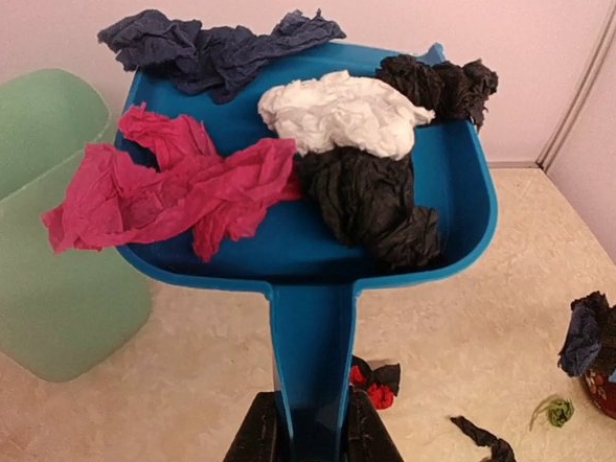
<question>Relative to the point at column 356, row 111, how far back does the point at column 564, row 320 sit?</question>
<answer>36.7 cm.</answer>
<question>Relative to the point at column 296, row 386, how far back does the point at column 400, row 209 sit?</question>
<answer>2.3 cm.</answer>
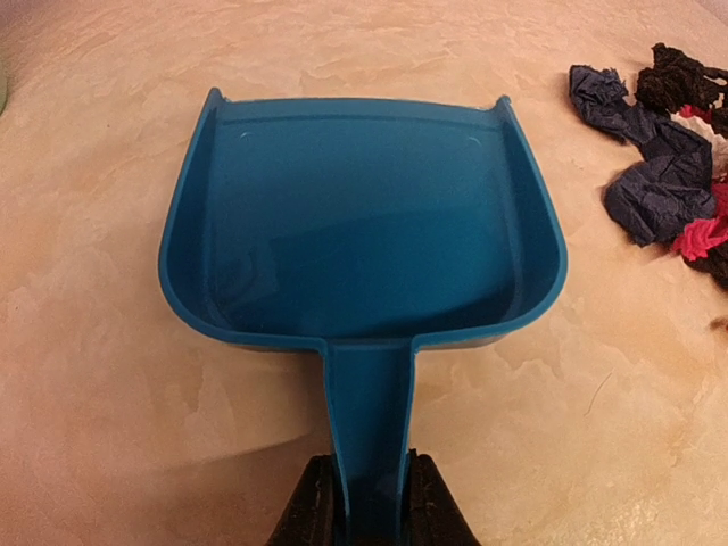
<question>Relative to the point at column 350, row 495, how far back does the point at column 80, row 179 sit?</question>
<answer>6.5 cm.</answer>
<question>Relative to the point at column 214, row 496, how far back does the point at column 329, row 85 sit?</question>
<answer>7.8 cm.</answer>
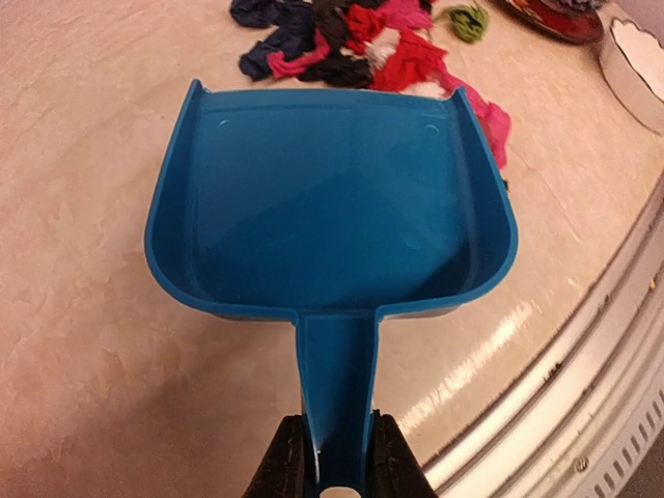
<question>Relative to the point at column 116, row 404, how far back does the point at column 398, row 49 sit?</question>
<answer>5.2 cm.</answer>
